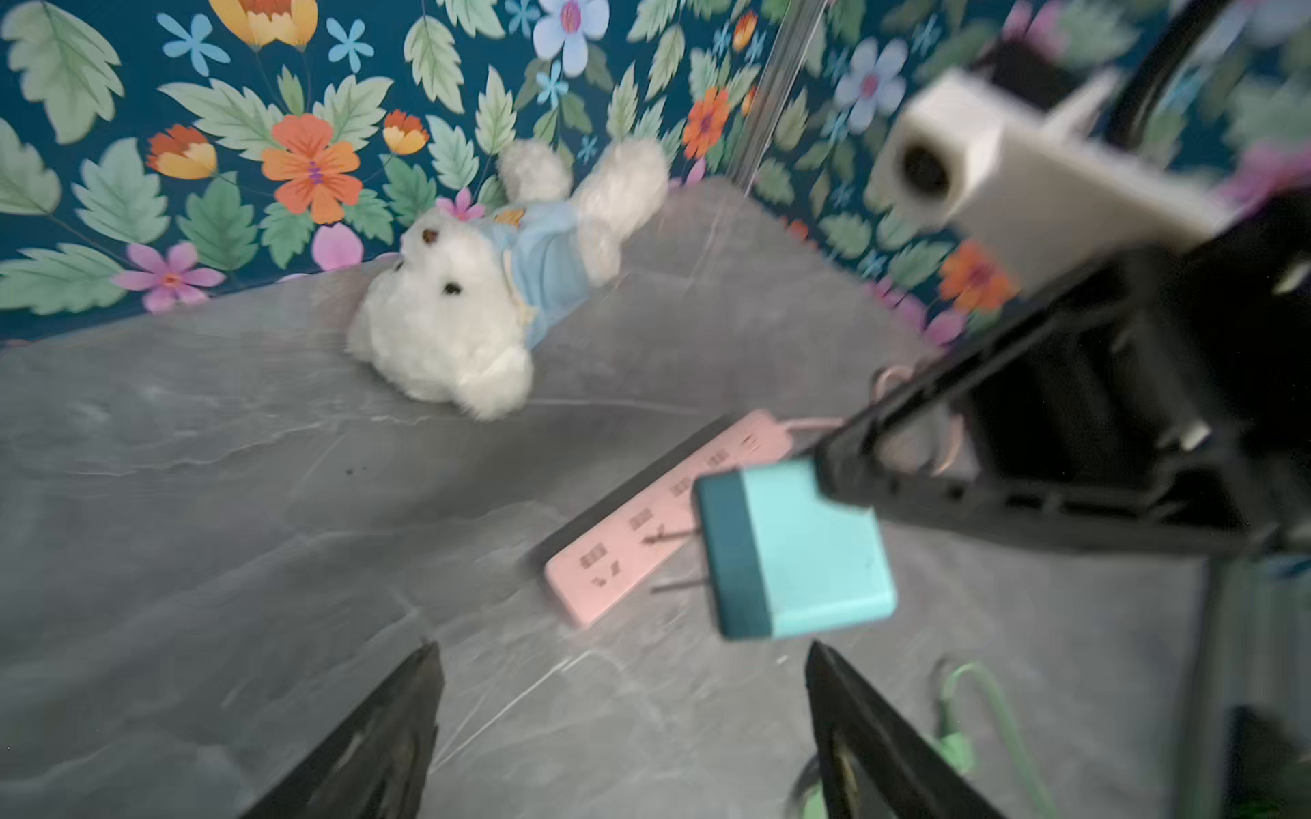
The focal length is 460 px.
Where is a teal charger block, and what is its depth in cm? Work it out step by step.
Position in the image: (794, 550)
Edge pixels: (708, 563), (878, 532)
Apparent size = sqrt((878 - 708)^2 + (563 - 532)^2) = 173 px
True size ≈ 4.6 cm
Depth = focal length * true size / apparent size = 460 * 4.6 / 173 = 12.2 cm
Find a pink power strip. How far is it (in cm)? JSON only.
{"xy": [608, 561], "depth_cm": 30.0}
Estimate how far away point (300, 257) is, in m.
0.41
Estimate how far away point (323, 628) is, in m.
0.26
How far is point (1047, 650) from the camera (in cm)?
37.4
